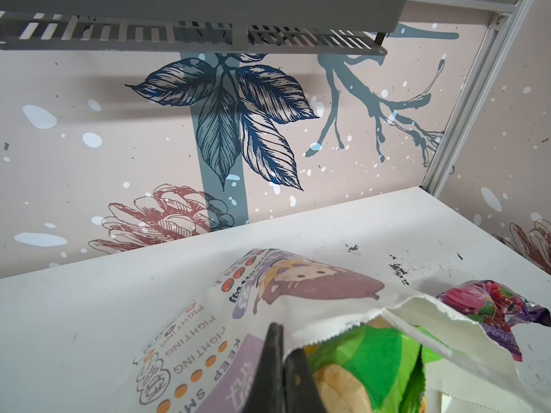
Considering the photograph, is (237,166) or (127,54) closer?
(127,54)

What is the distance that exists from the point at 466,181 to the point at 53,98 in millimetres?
881

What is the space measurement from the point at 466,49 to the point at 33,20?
28.68 inches

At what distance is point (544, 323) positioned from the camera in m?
0.296

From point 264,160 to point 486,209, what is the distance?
22.91 inches

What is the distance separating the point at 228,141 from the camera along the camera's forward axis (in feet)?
1.455

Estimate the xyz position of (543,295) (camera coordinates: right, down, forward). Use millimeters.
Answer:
(480, 150, 406)

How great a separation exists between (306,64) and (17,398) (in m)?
0.594

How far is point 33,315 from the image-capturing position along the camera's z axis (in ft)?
1.178

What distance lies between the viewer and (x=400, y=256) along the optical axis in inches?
18.39

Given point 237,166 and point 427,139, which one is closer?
point 237,166

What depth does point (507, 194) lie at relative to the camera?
53.4cm

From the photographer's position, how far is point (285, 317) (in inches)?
3.81

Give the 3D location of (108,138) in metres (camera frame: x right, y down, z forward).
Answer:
(-0.264, -0.102, 0.373)

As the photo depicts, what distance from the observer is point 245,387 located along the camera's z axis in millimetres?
145

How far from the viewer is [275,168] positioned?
1.669 ft

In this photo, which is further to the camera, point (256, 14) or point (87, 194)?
point (87, 194)

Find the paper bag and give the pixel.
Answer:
[273,297]
